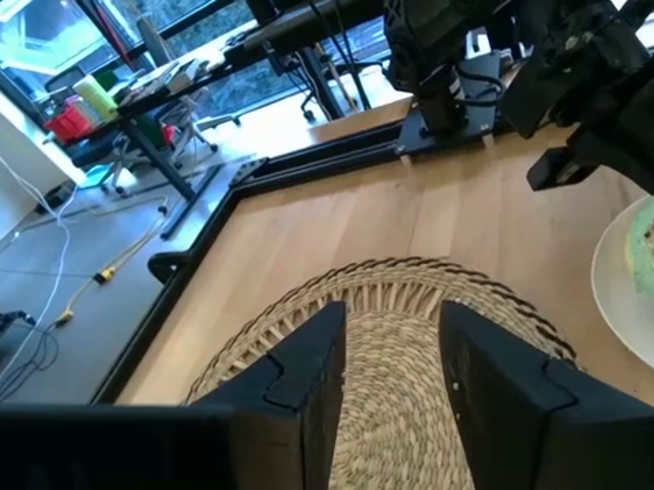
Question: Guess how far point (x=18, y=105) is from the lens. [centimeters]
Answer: About 494 cm.

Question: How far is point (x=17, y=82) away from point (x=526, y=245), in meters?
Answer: About 5.80 m.

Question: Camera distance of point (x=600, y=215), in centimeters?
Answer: About 38 cm.

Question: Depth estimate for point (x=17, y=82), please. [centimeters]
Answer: About 477 cm.

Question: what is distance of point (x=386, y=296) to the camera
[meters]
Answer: About 0.44 m.

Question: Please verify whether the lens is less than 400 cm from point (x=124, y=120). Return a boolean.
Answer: True

